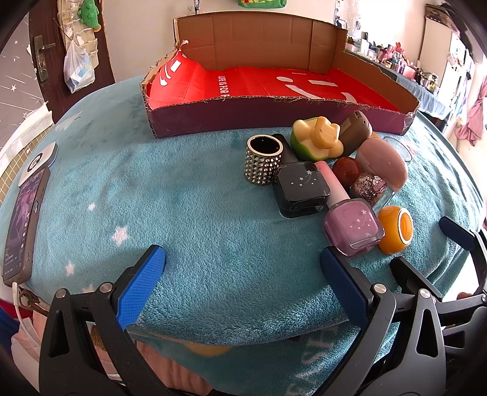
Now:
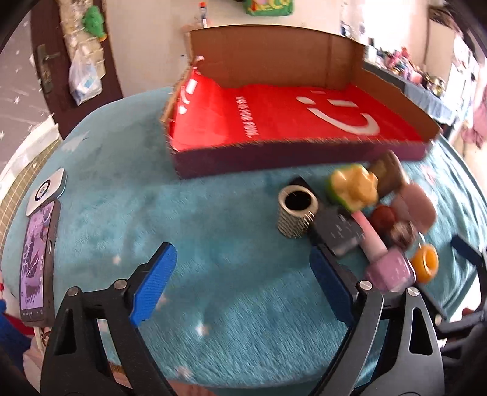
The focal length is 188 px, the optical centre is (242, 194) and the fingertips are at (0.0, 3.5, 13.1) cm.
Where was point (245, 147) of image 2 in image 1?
[212, 102]
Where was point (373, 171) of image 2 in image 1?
[338, 124]
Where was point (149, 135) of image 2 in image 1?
[135, 109]
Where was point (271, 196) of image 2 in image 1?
[237, 149]
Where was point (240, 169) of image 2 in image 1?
[211, 128]
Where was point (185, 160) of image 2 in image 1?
[159, 117]
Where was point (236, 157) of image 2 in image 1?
[205, 114]
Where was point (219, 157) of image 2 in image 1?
[190, 114]
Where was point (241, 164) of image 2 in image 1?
[211, 121]
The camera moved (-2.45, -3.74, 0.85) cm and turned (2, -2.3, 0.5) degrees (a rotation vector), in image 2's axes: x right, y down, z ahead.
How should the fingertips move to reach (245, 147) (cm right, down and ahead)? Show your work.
In image 1: (212, 102)
Lens distortion: too large to triangulate
Depth ≈ 14.7 cm
Right of the camera = (x - centre x) * depth / focal length = (245 - 242) * 14.7 / 188 = 0.2 cm
Down from the camera = (y - centre y) * depth / focal length = (147 - 194) * 14.7 / 188 = -3.7 cm
Offset = (right, down, depth) - fingertips = (0.2, -3.7, 14.7) - (0.0, 3.5, 13.1) = (0.2, -7.2, 1.6) cm
Between the fingers? no
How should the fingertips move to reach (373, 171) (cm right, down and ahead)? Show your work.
In image 1: (338, 124)
Lens distortion: too large to triangulate
Depth ≈ 14.5 cm
Right of the camera ≈ 12.4 cm
Down from the camera ≈ -2.2 cm
Offset = (right, down, depth) - fingertips = (12.4, -2.2, 14.5) - (0.0, 3.5, 13.1) = (12.4, -5.7, 1.4) cm
Between the fingers? no
